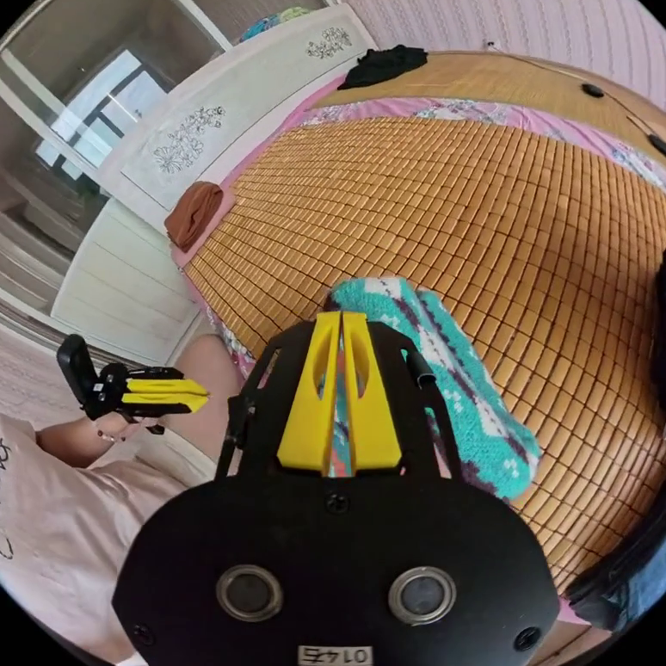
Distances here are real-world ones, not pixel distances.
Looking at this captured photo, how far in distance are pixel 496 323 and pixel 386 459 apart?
36.7 centimetres

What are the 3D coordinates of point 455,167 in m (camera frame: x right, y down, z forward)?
(0.303, -0.400, 0.457)

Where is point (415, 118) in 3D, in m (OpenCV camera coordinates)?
(0.286, -0.734, 0.595)

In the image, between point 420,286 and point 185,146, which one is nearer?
point 420,286

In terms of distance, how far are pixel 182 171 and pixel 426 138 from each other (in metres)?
1.183

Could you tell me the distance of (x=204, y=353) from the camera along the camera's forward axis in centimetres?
58.6

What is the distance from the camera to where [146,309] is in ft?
4.491

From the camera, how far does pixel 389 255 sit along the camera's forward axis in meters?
0.464

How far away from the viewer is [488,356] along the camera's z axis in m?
0.324

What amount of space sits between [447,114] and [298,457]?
0.987 metres

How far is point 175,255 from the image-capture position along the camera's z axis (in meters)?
0.879

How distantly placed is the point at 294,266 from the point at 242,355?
0.840ft

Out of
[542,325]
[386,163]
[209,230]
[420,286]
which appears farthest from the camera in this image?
[209,230]

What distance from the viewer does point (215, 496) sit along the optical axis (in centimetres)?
4.7

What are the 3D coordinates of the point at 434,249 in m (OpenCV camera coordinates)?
(0.197, -0.160, 0.426)

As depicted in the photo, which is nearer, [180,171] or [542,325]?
[542,325]

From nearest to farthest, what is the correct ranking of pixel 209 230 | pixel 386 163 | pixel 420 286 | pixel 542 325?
pixel 542 325 < pixel 420 286 < pixel 386 163 < pixel 209 230

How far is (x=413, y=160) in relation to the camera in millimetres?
526

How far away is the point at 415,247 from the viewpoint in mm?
445

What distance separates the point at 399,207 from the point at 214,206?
28.22 inches

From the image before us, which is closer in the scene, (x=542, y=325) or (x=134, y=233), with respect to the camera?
(x=542, y=325)

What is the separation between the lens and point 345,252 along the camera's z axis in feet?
1.696

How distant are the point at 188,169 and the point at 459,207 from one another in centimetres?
131.2
